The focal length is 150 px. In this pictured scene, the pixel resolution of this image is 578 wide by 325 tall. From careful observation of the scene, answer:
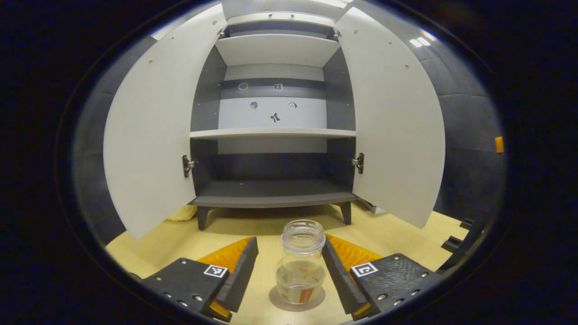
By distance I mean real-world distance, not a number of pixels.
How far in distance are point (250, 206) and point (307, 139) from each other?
40.3cm

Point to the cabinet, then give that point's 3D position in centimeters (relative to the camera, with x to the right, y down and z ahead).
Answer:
(272, 192), at (-4.9, 10.0, 45.5)

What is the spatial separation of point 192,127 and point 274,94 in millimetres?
413

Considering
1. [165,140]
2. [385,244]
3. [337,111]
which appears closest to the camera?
[165,140]

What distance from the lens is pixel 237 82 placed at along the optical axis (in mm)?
566

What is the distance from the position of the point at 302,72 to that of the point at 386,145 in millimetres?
594

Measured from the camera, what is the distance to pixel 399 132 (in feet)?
0.734

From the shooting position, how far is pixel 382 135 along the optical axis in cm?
27.7

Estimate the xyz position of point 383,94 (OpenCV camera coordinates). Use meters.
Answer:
(0.222, -0.187, 0.244)

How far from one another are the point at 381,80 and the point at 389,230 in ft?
1.796

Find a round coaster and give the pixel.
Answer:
(276, 299)

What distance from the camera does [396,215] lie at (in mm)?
230

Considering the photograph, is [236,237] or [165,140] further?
[236,237]

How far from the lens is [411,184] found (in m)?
0.200

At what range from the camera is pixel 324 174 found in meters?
0.644

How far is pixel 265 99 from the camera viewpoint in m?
0.597

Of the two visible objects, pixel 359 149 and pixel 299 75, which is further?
pixel 299 75

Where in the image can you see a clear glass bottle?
(301, 264)

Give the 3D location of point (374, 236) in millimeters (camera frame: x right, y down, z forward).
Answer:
(296, 278, 372)

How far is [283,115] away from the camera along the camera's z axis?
621 millimetres
